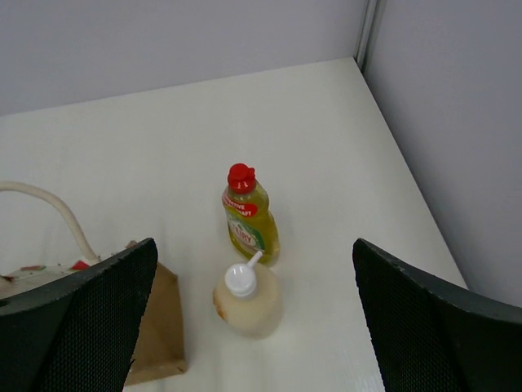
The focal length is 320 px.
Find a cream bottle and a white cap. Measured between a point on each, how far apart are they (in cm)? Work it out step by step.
Cream bottle: at (247, 293), depth ≈ 32.0 cm
White cap: at (240, 277), depth ≈ 31.5 cm
Gap in the image plane ≈ 1.9 cm
Depth gap = 32.0 - 31.5 = 0.5 cm
Total distance = √(gap in the image plane² + depth gap²) = √(1.9² + 0.5²) = 2.0 cm
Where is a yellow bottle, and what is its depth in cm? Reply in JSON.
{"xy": [253, 230], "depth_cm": 39.1}
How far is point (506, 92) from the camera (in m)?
0.366
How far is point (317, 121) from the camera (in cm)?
63.7
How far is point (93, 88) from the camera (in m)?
0.696
